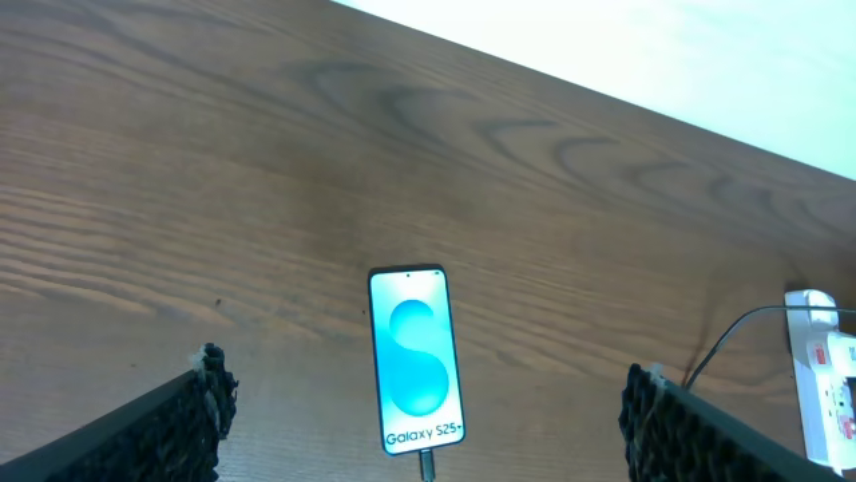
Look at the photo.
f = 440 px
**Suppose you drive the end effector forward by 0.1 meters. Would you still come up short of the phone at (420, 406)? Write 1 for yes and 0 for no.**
1

